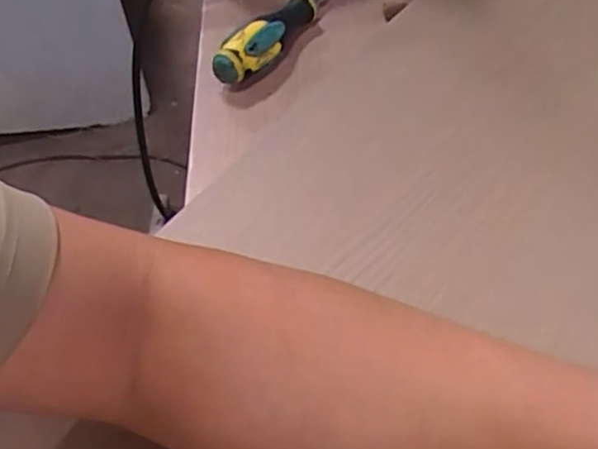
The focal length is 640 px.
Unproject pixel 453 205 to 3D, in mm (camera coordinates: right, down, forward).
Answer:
(97, -12, 400)

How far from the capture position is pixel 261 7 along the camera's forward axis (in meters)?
0.576

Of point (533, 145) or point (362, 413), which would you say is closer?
point (362, 413)

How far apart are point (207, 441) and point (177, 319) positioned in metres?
0.053

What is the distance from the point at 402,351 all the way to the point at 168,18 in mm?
1937

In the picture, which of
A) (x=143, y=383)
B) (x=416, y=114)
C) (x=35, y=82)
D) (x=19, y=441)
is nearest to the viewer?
(x=143, y=383)

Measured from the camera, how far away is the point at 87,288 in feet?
0.831

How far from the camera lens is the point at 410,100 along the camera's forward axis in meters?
0.469

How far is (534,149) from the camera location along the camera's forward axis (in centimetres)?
42.2

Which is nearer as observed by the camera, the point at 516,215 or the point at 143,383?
the point at 143,383

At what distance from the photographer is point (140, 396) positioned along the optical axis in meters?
0.260

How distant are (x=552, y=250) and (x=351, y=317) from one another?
16.8 centimetres

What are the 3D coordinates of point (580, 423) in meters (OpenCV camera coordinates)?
(0.113, 0.080, 0.255)

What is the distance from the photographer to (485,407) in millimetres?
262

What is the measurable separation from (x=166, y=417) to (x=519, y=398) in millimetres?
146

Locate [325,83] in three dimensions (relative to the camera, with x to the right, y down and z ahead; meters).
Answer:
(0.020, -0.110, 0.499)

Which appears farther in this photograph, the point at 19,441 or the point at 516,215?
the point at 516,215

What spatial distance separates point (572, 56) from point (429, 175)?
0.159 meters

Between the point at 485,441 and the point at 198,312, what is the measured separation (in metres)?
0.130

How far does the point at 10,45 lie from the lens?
1557 millimetres

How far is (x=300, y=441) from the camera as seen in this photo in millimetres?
259

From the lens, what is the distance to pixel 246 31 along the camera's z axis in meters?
0.484

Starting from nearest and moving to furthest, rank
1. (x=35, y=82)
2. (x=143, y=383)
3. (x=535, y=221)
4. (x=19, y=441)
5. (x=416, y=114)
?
(x=143, y=383)
(x=19, y=441)
(x=535, y=221)
(x=416, y=114)
(x=35, y=82)
